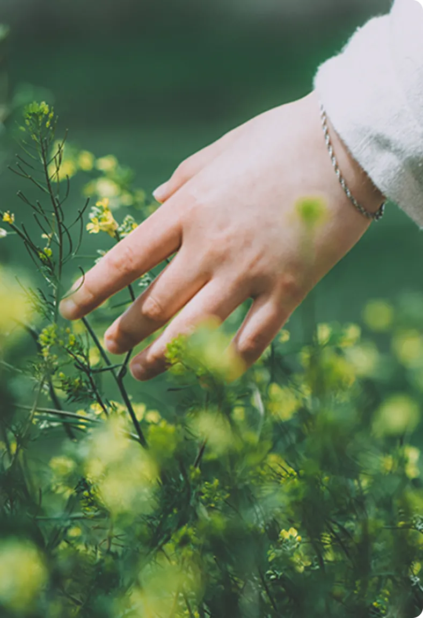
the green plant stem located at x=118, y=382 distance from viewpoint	458 mm
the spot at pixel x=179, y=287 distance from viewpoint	520 mm
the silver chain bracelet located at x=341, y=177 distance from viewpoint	510 mm
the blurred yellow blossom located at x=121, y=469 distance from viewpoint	382 mm
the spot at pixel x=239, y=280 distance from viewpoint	513 mm
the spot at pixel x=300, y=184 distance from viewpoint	504 mm
